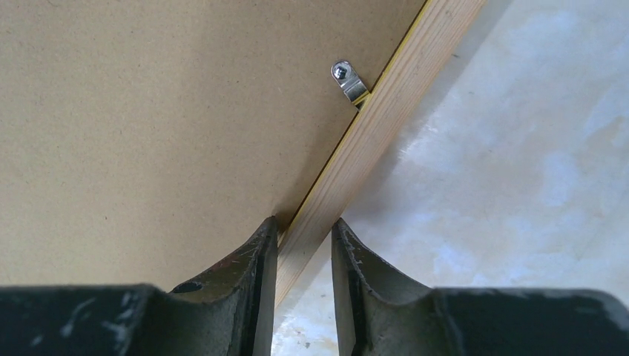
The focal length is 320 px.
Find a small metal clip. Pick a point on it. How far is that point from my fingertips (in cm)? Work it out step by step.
Where the fingertips would meet: pixel (306, 224), depth: about 14.9 cm
Small metal clip: pixel (357, 93), depth: about 12.4 cm
Ahead = object depth - fingertip depth = 12.4 - 14.9 = -2.5 cm
Right of the fingertips: about 2.0 cm
Down from the fingertips: about -5.4 cm
Total distance = sqrt(ahead^2 + right^2 + down^2) = sqrt((-2.5)^2 + 2.0^2 + (-5.4)^2) = 6.3 cm
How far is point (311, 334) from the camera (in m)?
0.188
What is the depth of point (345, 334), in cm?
8.8
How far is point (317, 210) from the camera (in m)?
0.141
